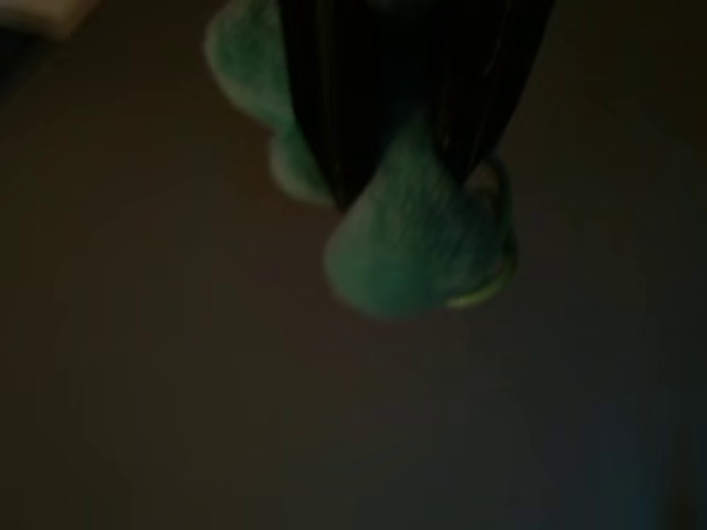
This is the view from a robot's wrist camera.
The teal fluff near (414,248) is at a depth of 8.0cm.
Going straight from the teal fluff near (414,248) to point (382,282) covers 1.0cm.
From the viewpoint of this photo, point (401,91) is 8.0cm away.
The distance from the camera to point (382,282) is 8.6cm.
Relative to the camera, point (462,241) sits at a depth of 8.1cm.
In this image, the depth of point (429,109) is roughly 7.9cm.
